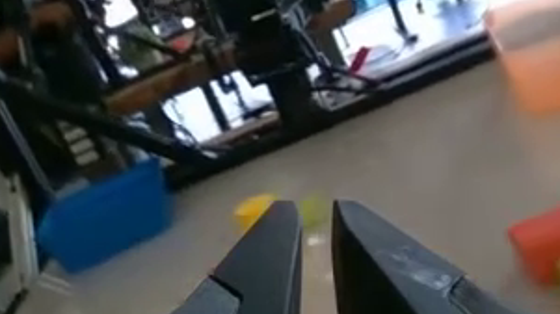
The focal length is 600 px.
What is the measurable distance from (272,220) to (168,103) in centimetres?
174.6

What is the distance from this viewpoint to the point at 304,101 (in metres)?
0.765

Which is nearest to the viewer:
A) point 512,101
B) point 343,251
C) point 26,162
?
point 343,251

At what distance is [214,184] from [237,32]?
0.190m

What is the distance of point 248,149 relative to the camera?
76.4 centimetres

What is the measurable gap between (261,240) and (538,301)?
307mm

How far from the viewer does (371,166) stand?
604 mm

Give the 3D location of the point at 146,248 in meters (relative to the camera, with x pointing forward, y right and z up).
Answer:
(0.655, -0.145, -0.098)

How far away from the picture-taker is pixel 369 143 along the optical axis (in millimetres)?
656

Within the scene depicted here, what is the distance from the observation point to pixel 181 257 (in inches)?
23.48

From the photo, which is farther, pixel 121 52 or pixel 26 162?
pixel 121 52

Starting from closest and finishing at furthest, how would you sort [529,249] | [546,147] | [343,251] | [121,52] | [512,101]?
[343,251] < [529,249] < [546,147] < [512,101] < [121,52]

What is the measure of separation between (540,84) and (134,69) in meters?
1.623

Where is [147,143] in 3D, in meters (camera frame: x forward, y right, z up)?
(0.751, -0.165, 0.017)

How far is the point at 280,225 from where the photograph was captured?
93 mm

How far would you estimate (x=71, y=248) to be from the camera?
65.6 cm

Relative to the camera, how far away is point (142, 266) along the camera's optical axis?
614 millimetres

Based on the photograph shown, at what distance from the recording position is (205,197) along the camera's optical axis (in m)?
0.715

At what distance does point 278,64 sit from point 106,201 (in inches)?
10.70

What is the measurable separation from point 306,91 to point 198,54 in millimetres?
1118

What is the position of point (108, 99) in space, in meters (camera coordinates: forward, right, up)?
(1.820, -0.520, 0.176)

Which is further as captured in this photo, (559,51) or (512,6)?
(512,6)

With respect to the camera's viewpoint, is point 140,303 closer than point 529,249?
No
